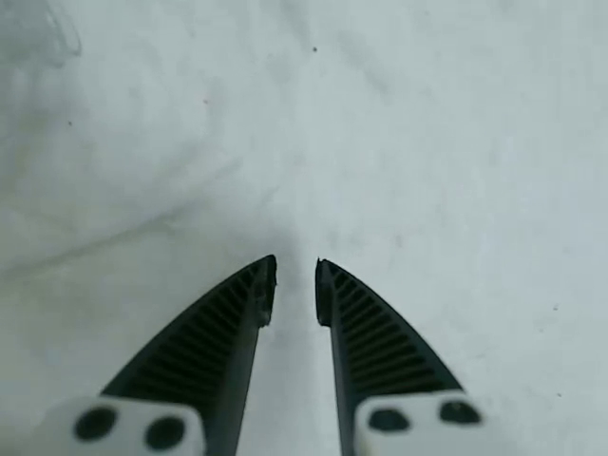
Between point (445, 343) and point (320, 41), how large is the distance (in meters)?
0.13

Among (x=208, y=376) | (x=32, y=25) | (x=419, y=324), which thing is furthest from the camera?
(x=419, y=324)

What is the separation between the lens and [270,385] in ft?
0.57

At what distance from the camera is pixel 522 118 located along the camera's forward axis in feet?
0.55

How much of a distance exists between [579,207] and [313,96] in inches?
4.63

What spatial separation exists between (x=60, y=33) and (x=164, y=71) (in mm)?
34

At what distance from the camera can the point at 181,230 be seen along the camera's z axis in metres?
0.16

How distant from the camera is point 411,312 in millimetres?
175

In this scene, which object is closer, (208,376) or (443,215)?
(208,376)

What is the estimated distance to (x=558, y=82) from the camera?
166mm

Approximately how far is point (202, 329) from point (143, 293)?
7.2 cm

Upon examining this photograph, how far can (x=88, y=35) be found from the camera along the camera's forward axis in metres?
0.14

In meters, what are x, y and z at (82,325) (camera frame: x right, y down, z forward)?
(-0.085, 0.035, 0.157)

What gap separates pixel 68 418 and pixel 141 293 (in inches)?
3.56

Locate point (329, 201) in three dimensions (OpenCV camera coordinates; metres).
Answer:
(0.006, -0.010, 0.163)

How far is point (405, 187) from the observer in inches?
6.54

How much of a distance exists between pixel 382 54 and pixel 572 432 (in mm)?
190

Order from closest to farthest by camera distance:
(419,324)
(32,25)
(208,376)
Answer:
(208,376), (32,25), (419,324)

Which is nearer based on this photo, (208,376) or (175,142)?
(208,376)

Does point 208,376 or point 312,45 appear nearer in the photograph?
point 208,376

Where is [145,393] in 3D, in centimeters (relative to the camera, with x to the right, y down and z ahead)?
(-3.1, 3.1, 8.0)

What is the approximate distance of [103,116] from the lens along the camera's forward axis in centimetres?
14.6

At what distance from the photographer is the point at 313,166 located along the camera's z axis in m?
0.16
